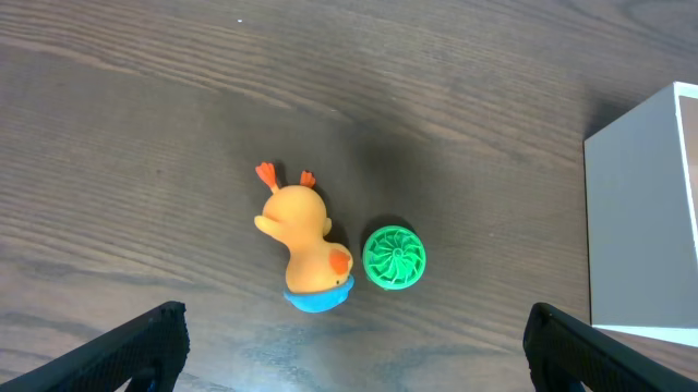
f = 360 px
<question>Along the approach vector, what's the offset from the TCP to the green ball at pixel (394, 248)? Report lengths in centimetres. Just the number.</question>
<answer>16.7</answer>
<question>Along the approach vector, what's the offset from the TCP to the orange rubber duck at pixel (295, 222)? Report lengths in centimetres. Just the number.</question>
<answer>16.3</answer>
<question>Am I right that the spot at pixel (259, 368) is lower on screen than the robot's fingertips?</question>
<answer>yes</answer>
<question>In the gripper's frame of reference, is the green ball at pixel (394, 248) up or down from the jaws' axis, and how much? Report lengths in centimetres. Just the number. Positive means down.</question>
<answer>9.1</answer>
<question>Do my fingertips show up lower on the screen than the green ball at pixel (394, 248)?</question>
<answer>yes</answer>
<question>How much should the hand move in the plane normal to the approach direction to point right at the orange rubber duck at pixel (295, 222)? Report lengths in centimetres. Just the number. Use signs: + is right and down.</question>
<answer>(-4.3, 6.5)</answer>
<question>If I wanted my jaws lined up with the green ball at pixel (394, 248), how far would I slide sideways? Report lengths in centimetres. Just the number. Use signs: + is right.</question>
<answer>3.5</answer>
